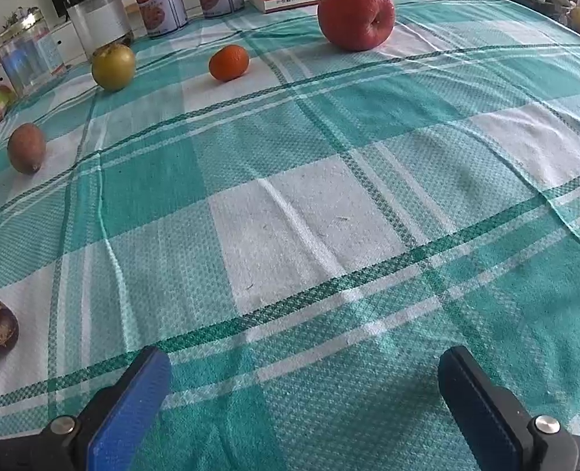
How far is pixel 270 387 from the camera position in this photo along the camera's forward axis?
4.68 inches

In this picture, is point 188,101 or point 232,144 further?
point 188,101

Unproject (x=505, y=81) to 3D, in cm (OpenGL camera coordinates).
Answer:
(17.2, 12.8, -23.1)

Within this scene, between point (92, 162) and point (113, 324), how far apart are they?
0.146 metres

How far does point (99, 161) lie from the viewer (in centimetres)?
23.2

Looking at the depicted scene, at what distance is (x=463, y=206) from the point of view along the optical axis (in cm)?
15.7

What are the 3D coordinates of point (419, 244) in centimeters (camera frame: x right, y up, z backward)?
(5.6, -0.4, -14.7)

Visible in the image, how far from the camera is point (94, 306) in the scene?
0.497 feet

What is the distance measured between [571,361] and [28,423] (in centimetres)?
23.5

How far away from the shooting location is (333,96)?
235 mm

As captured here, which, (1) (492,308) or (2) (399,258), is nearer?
(1) (492,308)

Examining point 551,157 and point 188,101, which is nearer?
point 551,157

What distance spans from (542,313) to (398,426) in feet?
0.247

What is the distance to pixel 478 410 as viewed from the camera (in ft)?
0.250

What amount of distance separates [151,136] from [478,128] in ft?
0.729

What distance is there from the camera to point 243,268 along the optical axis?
153 mm

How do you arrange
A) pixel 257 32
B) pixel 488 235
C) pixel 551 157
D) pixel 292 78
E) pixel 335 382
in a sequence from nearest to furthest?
pixel 335 382
pixel 488 235
pixel 551 157
pixel 292 78
pixel 257 32

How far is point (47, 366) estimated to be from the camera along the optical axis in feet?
0.437

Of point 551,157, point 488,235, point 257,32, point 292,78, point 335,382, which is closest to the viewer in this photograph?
point 335,382

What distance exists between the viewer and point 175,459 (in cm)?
10.4

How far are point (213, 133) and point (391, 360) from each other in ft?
0.587

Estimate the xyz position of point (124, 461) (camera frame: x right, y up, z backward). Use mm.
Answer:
(-44, -58, -71)

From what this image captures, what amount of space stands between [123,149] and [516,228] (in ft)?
0.831
